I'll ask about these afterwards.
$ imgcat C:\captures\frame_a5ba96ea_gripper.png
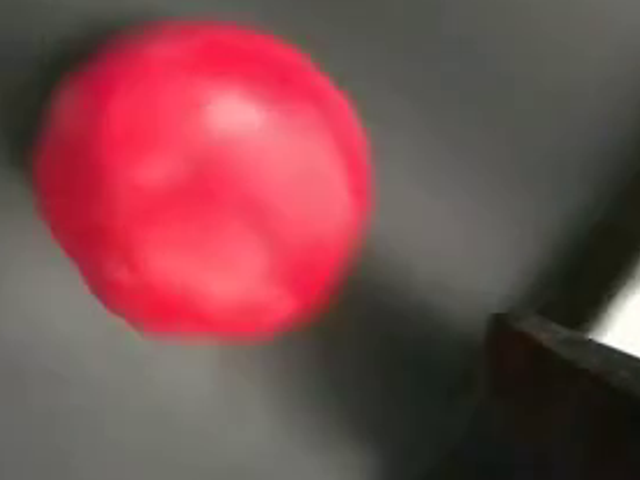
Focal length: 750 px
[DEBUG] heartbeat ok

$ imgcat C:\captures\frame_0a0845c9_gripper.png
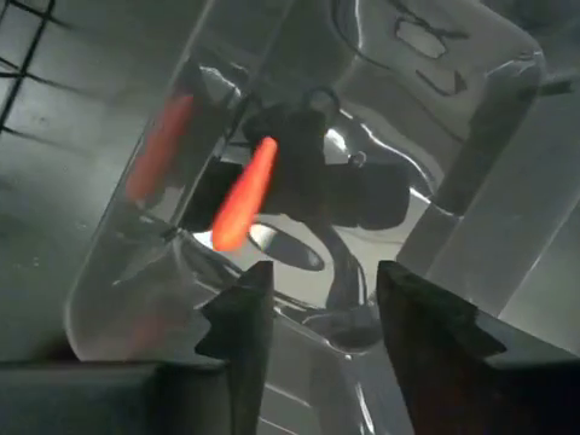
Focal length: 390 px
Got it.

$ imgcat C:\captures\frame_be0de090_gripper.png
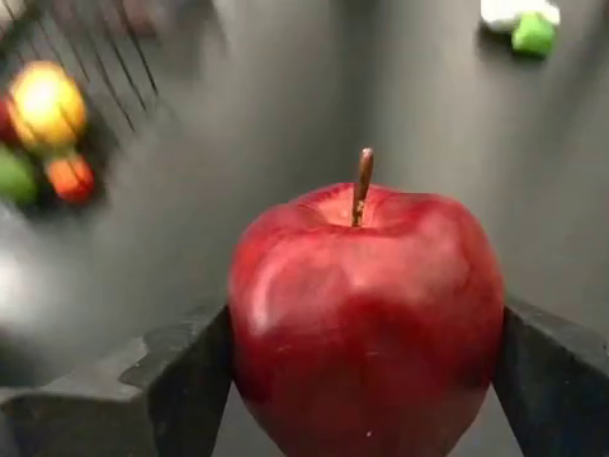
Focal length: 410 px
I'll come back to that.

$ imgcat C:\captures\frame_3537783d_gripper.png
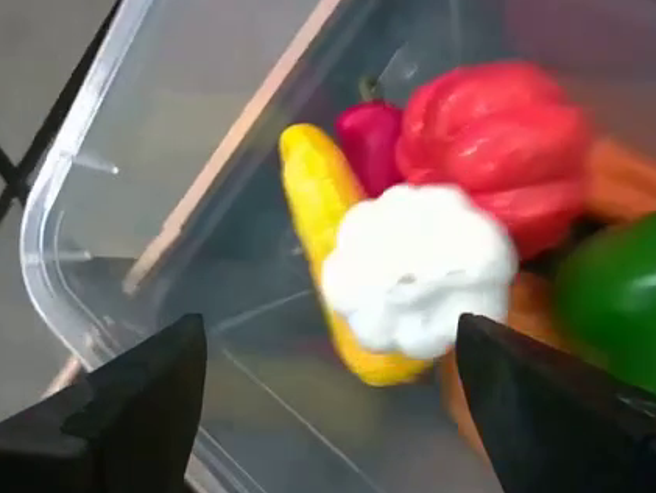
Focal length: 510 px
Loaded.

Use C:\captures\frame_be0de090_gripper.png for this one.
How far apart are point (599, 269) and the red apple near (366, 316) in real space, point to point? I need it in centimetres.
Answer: 29
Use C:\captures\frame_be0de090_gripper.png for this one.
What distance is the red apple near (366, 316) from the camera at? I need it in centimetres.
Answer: 7
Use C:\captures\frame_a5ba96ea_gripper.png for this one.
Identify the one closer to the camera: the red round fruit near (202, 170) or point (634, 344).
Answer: red round fruit near (202, 170)
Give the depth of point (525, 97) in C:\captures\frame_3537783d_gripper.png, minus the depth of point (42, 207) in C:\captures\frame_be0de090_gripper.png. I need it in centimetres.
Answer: -19
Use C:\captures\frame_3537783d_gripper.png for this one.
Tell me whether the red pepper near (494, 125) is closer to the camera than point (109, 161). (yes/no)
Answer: no
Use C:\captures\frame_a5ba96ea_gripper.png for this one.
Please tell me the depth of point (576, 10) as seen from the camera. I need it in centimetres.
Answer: 23
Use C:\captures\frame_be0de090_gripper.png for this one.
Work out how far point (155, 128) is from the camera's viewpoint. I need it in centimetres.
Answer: 42
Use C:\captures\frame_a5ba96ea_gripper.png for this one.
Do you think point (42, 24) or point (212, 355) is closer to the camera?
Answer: point (42, 24)
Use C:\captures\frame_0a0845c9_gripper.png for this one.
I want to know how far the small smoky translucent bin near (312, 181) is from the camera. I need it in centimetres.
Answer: 20
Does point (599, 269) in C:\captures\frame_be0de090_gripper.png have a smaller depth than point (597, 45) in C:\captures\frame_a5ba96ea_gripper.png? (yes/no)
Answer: no
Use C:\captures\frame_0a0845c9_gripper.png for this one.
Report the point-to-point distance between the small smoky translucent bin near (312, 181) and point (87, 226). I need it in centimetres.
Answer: 12
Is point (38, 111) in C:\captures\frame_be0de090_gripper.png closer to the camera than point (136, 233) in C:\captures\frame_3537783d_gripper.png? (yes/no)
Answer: no
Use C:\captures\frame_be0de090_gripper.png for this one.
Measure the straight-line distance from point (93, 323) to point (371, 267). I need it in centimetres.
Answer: 31
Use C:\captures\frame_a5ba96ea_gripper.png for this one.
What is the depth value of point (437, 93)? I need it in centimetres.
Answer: 22
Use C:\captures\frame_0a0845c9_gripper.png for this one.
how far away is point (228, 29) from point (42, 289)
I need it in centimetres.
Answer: 16
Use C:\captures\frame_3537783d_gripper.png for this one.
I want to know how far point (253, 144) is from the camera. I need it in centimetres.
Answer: 28
